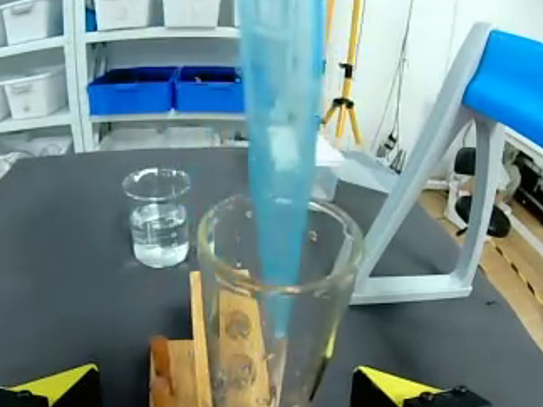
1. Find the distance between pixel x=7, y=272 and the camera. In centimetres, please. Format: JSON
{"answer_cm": 29.6}
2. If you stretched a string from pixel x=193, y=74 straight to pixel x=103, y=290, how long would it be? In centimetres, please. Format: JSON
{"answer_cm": 194.1}
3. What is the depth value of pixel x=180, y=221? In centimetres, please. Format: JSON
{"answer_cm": 32.7}
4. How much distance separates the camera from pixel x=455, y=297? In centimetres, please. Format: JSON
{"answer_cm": 34.7}
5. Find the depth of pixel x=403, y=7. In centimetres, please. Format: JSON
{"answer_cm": 207.8}
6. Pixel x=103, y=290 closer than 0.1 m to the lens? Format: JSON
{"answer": false}
